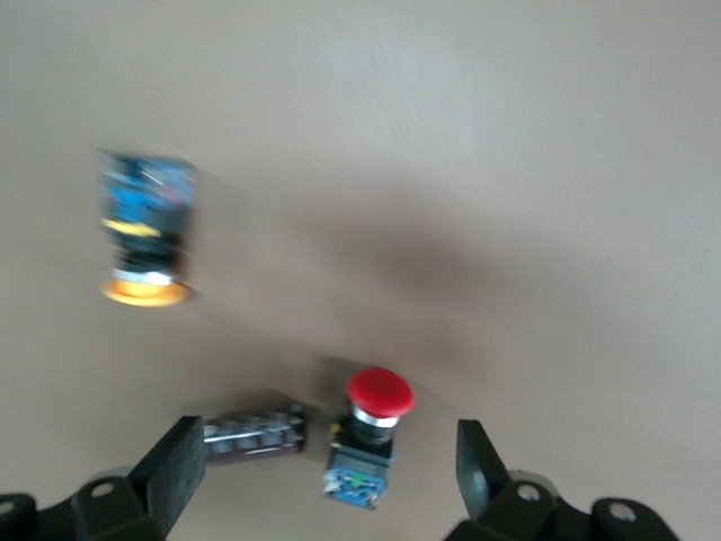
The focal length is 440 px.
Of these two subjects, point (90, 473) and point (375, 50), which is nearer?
point (375, 50)

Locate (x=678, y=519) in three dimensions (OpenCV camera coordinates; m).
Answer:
(0.198, 0.155, 0.271)

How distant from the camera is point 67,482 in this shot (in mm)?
314

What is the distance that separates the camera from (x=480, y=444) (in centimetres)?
12.8

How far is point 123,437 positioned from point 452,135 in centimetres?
29.2

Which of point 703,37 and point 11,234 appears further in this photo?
point 11,234

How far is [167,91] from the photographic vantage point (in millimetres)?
240

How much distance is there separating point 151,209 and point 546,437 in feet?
0.866

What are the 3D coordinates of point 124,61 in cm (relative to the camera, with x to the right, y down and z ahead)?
(-13.2, -11.7, 23.9)

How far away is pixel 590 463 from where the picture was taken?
0.881 feet

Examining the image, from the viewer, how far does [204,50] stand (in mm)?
233

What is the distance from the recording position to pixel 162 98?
24.1 centimetres

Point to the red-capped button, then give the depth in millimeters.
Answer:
(371,433), 248 millimeters

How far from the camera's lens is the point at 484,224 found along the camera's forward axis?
0.789 feet

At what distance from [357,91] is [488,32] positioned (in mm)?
72

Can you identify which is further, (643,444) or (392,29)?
(643,444)

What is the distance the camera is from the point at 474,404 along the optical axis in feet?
0.877

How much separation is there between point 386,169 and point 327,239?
5.2 cm
